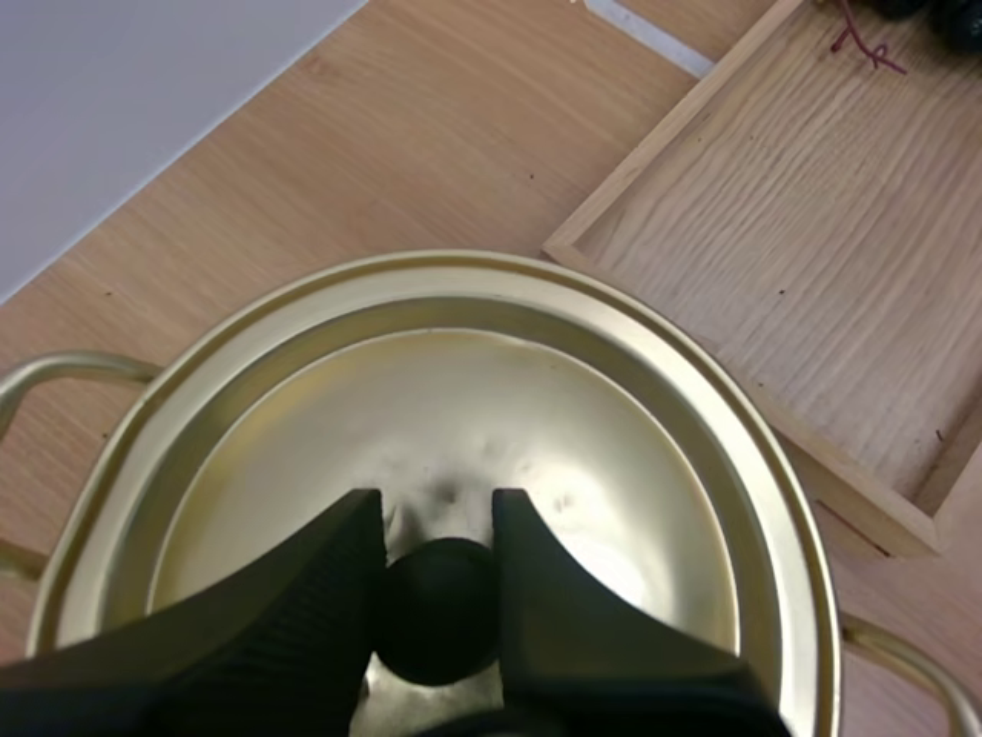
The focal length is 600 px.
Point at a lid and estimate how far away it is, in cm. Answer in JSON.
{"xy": [438, 380], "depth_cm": 14.7}
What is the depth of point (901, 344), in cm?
21.8
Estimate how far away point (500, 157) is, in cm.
24.9
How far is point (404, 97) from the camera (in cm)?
25.6
